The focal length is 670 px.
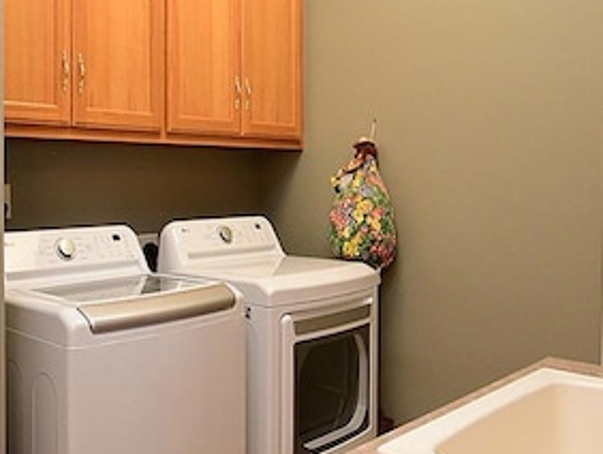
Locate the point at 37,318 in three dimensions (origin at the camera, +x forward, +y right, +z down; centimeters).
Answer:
(172, -70, 24)

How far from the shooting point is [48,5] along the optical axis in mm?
2031

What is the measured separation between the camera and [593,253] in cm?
233

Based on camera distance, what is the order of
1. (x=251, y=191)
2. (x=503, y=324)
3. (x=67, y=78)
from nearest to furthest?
(x=67, y=78) < (x=503, y=324) < (x=251, y=191)

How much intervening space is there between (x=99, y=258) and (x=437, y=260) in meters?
1.28

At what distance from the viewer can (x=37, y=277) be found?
2073 mm

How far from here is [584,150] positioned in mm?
2322

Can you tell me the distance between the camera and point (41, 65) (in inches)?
80.0

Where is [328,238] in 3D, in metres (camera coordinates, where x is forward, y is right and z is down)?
(3.00, 0.10, 0.04)

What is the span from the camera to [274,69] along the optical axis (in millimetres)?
2863

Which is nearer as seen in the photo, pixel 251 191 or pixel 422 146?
pixel 422 146

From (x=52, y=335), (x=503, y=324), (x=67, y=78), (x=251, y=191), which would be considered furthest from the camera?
(x=251, y=191)

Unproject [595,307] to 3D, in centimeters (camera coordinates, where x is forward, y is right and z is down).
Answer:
(234, 94, 25)

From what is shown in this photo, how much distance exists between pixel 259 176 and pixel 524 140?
4.22 feet

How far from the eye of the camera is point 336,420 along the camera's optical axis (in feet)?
8.49

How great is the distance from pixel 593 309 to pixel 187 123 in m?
1.54

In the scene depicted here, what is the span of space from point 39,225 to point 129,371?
95 cm

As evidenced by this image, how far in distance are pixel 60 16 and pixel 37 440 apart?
4.23 ft

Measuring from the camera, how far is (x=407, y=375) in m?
2.78

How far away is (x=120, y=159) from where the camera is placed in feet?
8.81

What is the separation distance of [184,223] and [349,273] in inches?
25.8

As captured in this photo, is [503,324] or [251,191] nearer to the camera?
[503,324]
